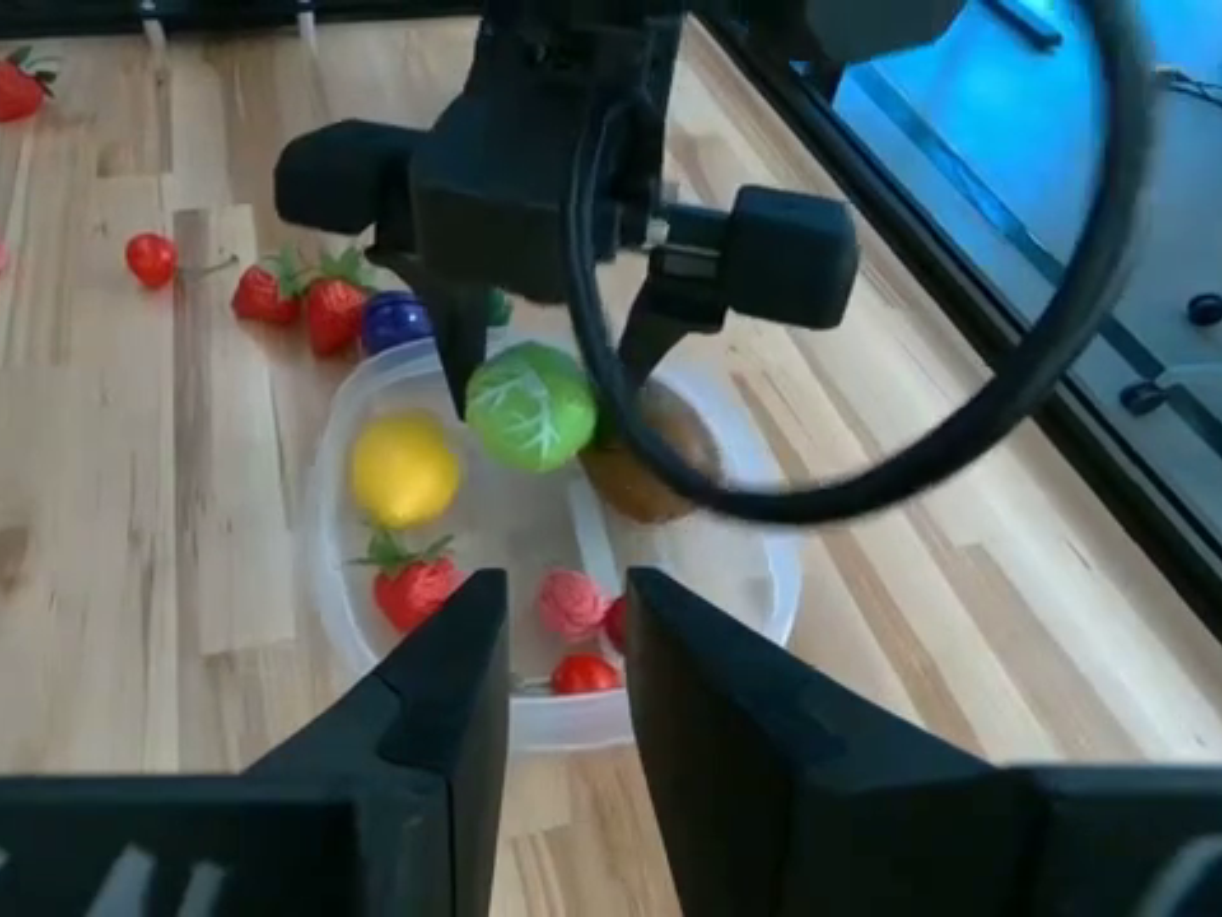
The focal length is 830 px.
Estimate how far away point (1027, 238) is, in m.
2.23
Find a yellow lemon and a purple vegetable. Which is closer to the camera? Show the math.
Yellow lemon: at (400, 467), depth ≈ 32.4 cm
Purple vegetable: at (395, 327), depth ≈ 38.9 cm
Compare the depths: 32.4 < 38.9
Answer: yellow lemon
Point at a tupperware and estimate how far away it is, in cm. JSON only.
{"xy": [530, 523], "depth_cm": 35.4}
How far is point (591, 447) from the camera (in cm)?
33.9
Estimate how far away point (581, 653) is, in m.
0.31
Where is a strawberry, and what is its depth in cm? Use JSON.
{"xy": [418, 576], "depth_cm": 31.3}
